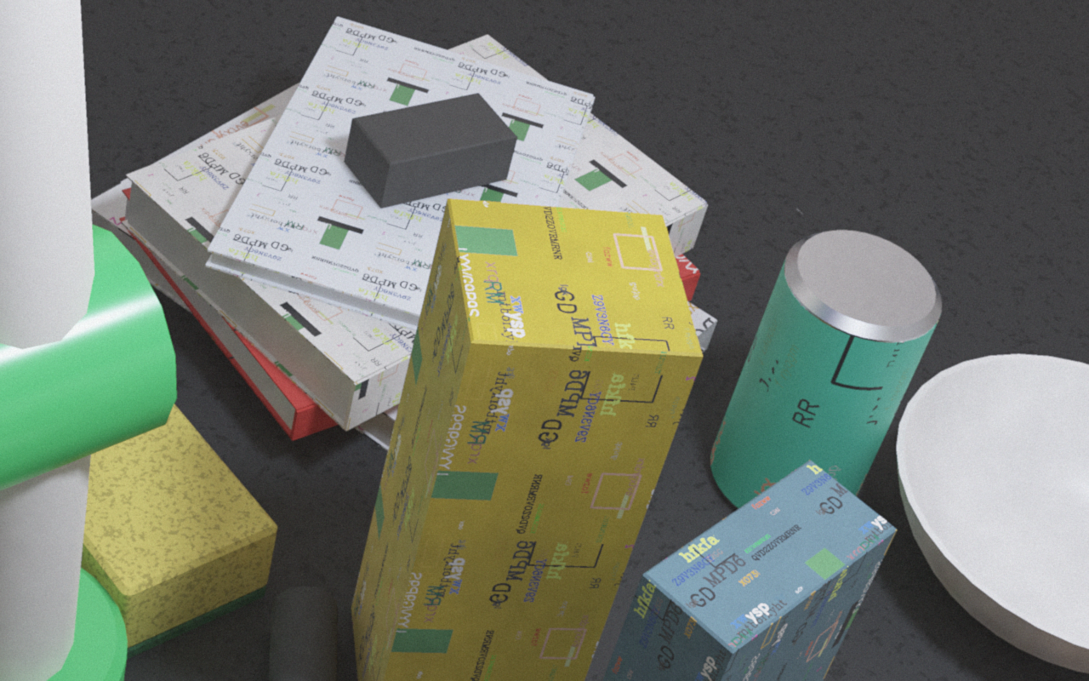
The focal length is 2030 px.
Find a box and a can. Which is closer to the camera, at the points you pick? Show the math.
Box: pixel (523, 443), depth ≈ 64.4 cm
Can: pixel (826, 363), depth ≈ 81.0 cm
Depths: 64.4 < 81.0
Closer to the camera: box
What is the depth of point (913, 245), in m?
1.051
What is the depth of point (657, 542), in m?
0.857
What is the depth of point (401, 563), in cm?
69.7
